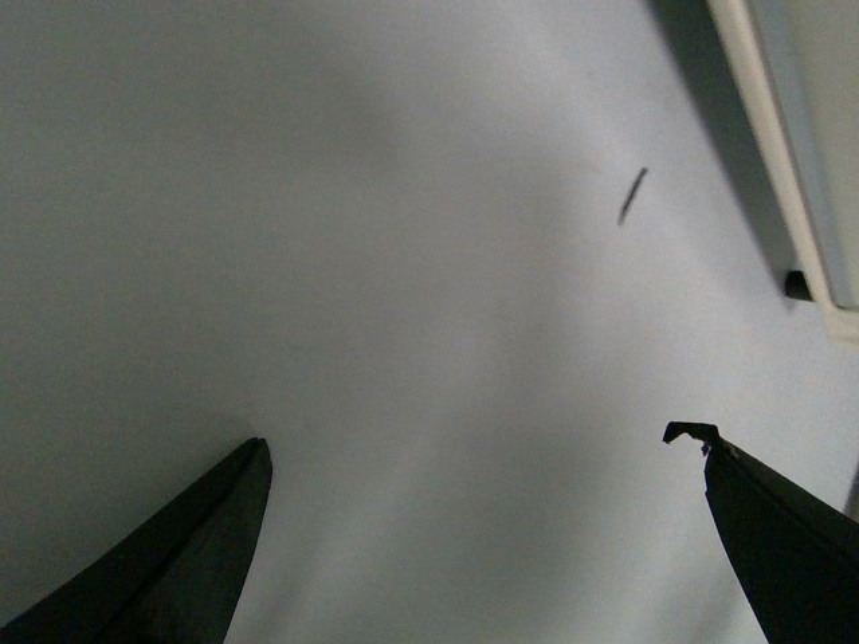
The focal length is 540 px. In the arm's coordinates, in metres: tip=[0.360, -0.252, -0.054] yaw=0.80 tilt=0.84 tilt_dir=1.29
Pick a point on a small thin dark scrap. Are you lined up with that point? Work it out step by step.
Small thin dark scrap: at (636, 184)
Where the gripper would land, going straight down: (381, 408)
Offset right in the image ≈ 0.101 m
Offset up in the image ≈ 0.058 m
Image right, in the arm's axes = (cos(yaw), sin(yaw)) = (cos(0.80), sin(0.80)) = (0.697, 0.717)
Image up, in the arm's axes = (-sin(yaw), cos(yaw)) = (-0.717, 0.697)
Move = offset right × image right + offset up × image up = 0.101 × (0.697, 0.717) + 0.058 × (-0.717, 0.697) = (0.029, 0.113) m
New position = tip + move = (0.360, -0.252) + (0.029, 0.113) = (0.389, -0.139) m
Distance to move = √(0.029² + 0.113²) = 0.117 m
Lined up (within 0.02 m)? 0.117 ≥ 0.02, so no
